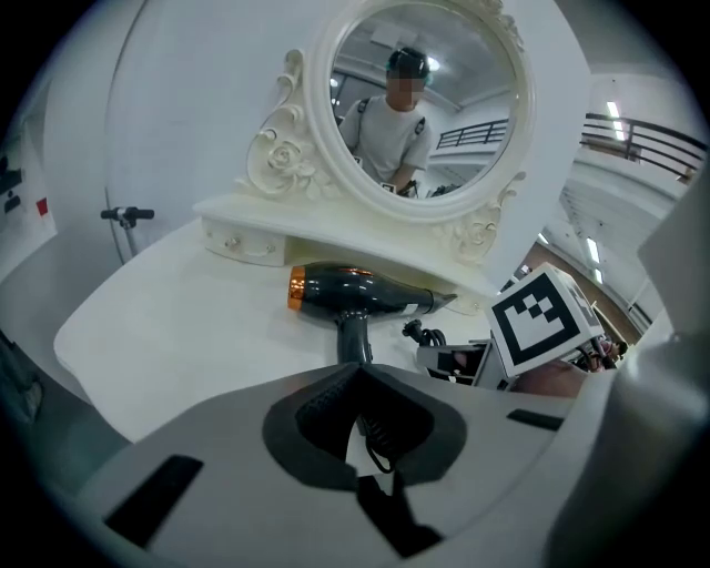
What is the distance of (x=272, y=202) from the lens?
1.048ft

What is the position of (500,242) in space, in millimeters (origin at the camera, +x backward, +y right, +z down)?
(-423, 449, -122)

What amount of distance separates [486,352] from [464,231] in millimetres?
379

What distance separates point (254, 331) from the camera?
7.69 inches

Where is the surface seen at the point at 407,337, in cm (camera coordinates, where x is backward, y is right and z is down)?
(-27.3, 8.6, 9.7)

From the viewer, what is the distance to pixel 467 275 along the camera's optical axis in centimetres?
39.7

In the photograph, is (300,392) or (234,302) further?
(234,302)

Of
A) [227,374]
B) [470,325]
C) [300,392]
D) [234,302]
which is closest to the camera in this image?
[300,392]

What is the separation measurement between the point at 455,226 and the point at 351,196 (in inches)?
10.88

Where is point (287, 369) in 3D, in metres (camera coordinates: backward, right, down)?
(-0.178, -0.083, 0.106)

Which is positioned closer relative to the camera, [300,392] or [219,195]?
[300,392]

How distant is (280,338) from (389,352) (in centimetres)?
15.8

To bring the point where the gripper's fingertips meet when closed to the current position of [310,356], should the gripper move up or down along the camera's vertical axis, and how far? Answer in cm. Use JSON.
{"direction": "down", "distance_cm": 4.4}

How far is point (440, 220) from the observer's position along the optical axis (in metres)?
0.365

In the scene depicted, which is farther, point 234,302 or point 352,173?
point 352,173

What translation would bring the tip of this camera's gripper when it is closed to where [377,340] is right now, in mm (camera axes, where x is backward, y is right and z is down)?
(-139, 23, 37)

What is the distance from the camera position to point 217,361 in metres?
0.150

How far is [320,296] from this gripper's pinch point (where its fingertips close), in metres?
0.101

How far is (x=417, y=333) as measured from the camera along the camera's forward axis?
237mm

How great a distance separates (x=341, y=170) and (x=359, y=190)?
0.055m

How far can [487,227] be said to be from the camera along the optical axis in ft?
1.255

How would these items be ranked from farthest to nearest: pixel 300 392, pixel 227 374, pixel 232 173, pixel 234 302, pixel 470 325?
pixel 470 325
pixel 232 173
pixel 234 302
pixel 227 374
pixel 300 392

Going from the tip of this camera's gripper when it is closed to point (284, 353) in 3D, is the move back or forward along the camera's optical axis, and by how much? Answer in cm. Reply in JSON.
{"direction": "forward", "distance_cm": 8.1}

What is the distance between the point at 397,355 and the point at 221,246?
0.350m

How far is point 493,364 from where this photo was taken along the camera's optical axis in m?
0.110

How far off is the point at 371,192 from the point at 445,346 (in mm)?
306

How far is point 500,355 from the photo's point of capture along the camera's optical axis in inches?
3.78
